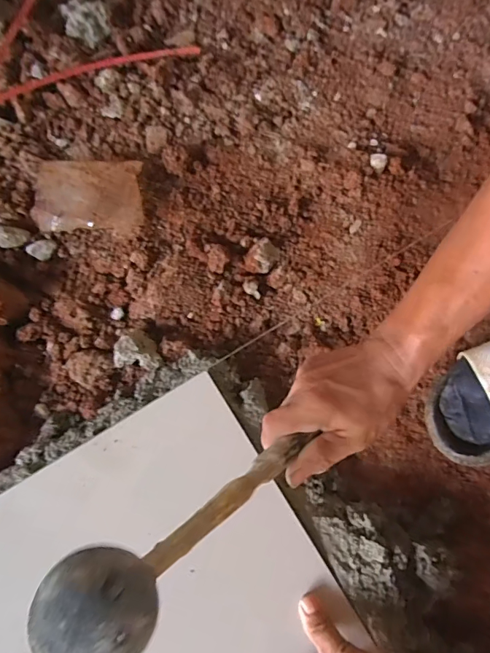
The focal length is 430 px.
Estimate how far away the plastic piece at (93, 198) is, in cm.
54.7
